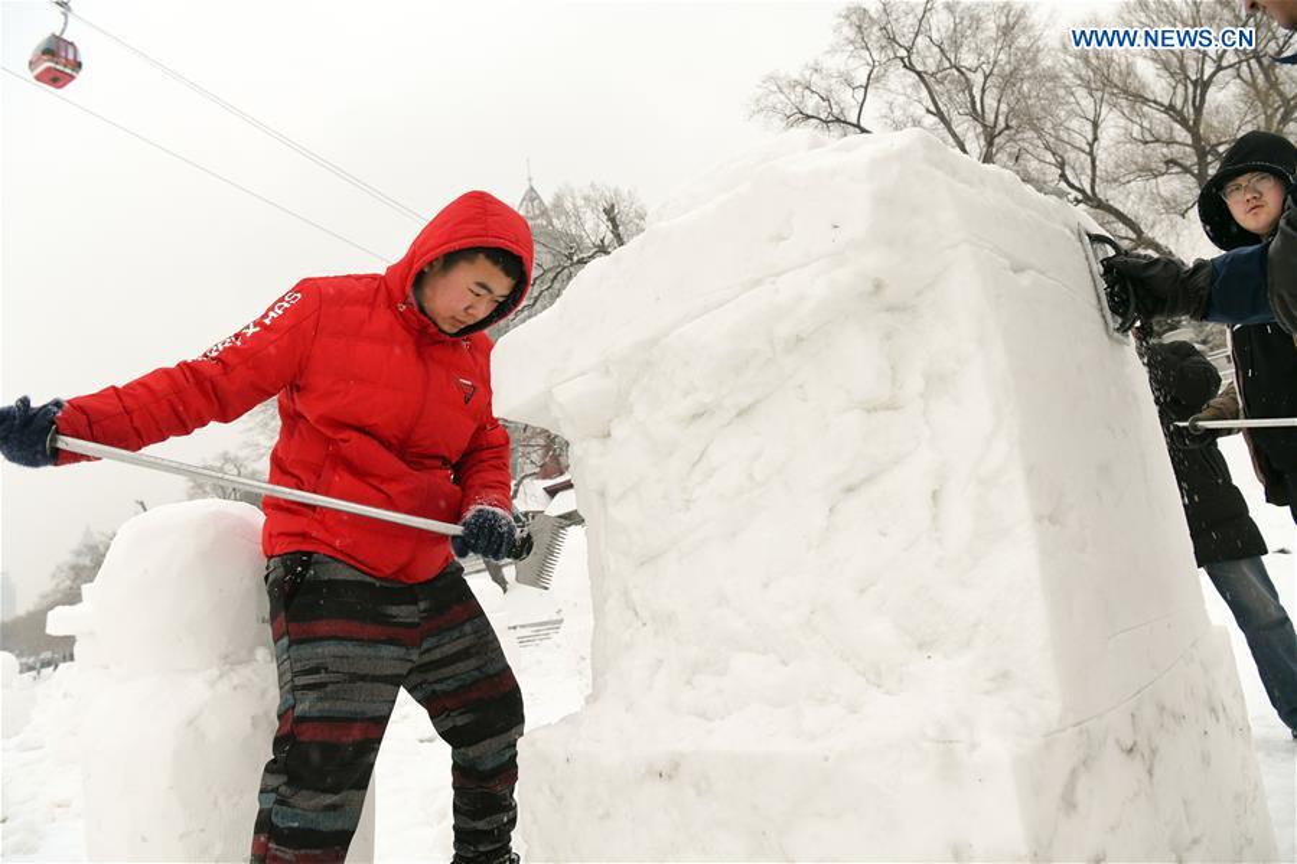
deeper of the long metal rod at (x=248, y=485) and the black winter coat at (x=1199, y=463) ... the black winter coat
the surface at (x=900, y=199) camera range ... 151 centimetres
the red hooded jacket camera distance ... 201 centimetres
the black glove at (x=1163, y=284) distance from lens ... 186 centimetres
the surface at (x=410, y=577) z distance from camera ... 204 centimetres
Distance (the long metal rod at (x=248, y=485), the black glove at (x=1163, y=284)) ... 185 centimetres
range to the surface at (x=765, y=205) ... 162 centimetres
the surface at (x=385, y=596) distance from viewpoint ... 198 centimetres
